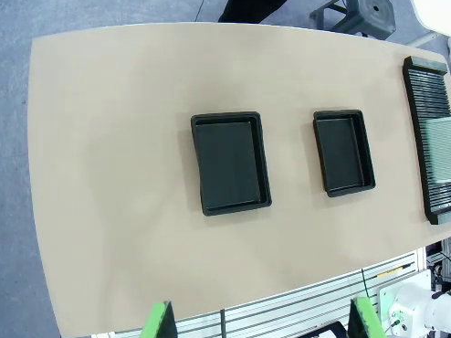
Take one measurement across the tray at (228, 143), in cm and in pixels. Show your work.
Physical size: about 13.1 cm
Edges: (198, 166), (264, 157)
Apparent size = sqrt((264 - 198)^2 + (166 - 157)^2) = 67 px
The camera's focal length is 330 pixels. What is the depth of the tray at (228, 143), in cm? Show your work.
Depth = focal length * physical size / apparent size = 330 * 13.1 / 67 = 64.5 cm
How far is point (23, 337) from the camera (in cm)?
115.9
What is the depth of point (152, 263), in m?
0.586
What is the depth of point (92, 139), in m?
0.542
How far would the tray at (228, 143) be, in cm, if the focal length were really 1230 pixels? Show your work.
Depth = focal length * physical size / apparent size = 1230 * 13.1 / 67 = 240.5 cm
